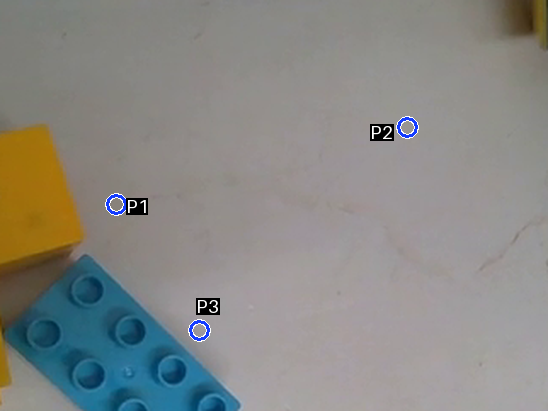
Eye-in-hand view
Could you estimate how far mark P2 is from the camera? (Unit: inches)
10.3 in
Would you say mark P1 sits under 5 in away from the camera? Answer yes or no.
no
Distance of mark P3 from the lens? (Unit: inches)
8.3 in
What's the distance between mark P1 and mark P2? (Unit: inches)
4.6 in
